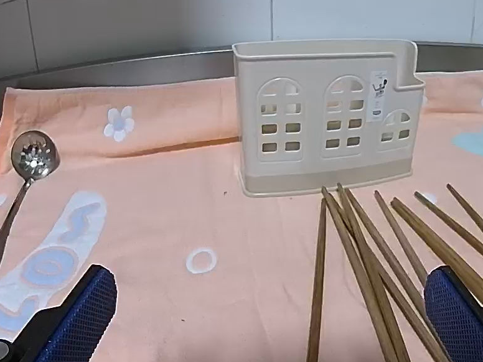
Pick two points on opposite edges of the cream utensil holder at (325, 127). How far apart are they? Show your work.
Real span: about 15.1 cm
Opposite edges: (327, 40), (334, 185)
Span in pixels = sqrt((334 - 327)^2 + (185 - 40)^2) = 145 px
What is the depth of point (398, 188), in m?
0.394
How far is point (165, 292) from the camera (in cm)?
27.2
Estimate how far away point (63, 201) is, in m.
0.379
